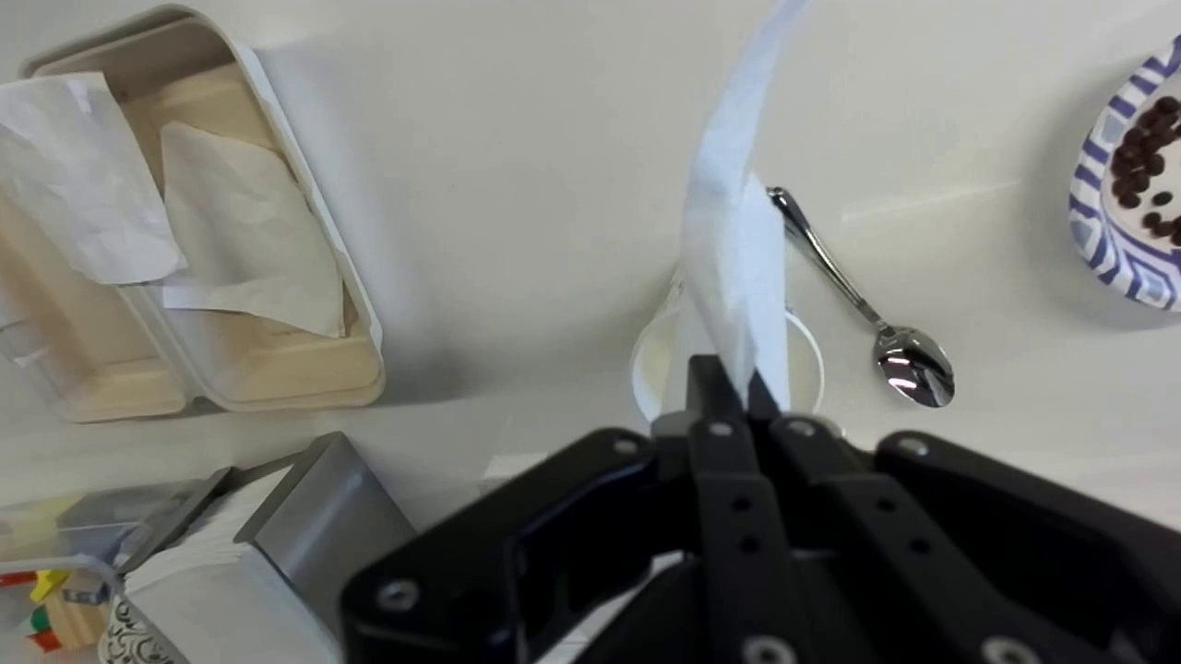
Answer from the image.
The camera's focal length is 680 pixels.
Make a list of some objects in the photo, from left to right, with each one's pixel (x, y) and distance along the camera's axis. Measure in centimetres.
- clear plastic container: [95, 351], 52.6 cm
- white paper cup: [653, 350], 32.2 cm
- silver metal spoon: [908, 359], 40.0 cm
- blue striped paper bowl: [1112, 241], 34.2 cm

